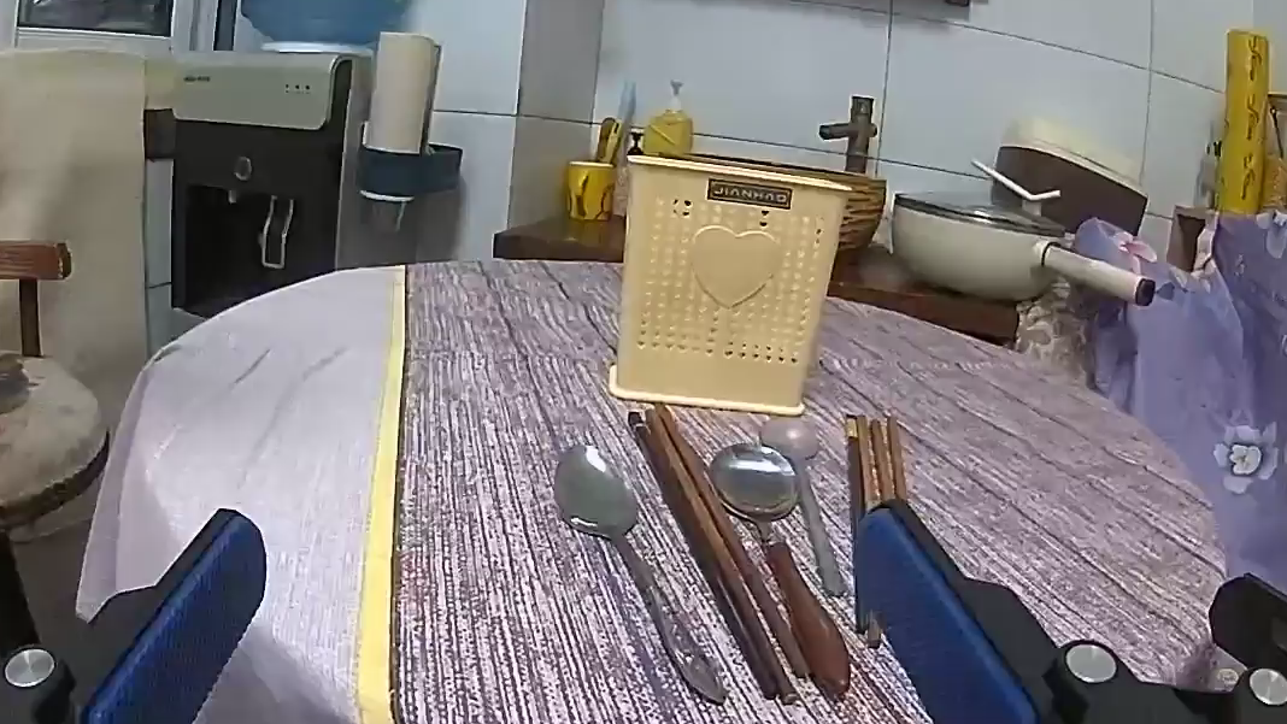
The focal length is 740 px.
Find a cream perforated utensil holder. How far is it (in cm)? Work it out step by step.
Pixel: (729, 249)
Edge pixels: (623, 274), (825, 297)
Apparent size = √((825 - 623)² + (297 - 274)²) = 203 px
Real size ≈ 13.0 cm
Distance = focal length × real size / apparent size = 740 × 13.0 / 203 = 47.4 cm
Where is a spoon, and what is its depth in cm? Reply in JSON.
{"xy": [589, 494], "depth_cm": 31.8}
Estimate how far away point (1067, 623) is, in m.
0.239
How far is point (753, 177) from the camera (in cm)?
43.4
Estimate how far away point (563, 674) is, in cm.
21.9
